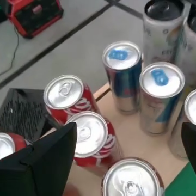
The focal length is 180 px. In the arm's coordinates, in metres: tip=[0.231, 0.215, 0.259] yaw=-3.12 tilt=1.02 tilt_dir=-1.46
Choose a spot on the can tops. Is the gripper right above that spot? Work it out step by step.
Can tops: at (122, 54)
Where the gripper would land: (135, 170)
Error right in the image ≈ -0.004 m
Error up in the image ≈ 0.137 m
Image right, in the arm's axes = (cos(yaw), sin(yaw)) = (cos(-3.12), sin(-3.12)) = (-1.000, -0.022)
Image up, in the arm's axes = (-sin(yaw), cos(yaw)) = (0.022, -1.000)
Move = error right × image right + error up × image up = -0.004 × (-1.000, -0.022) + 0.137 × (0.022, -1.000) = (0.007, -0.137) m
Goal = tip + move = (0.231, 0.215) + (0.007, -0.137) = (0.238, 0.078) m
Distance to move = √(0.007² + (-0.137)²) = 0.137 m
Lined up (within 0.02 m)? 0.137 ≥ 0.02, so no
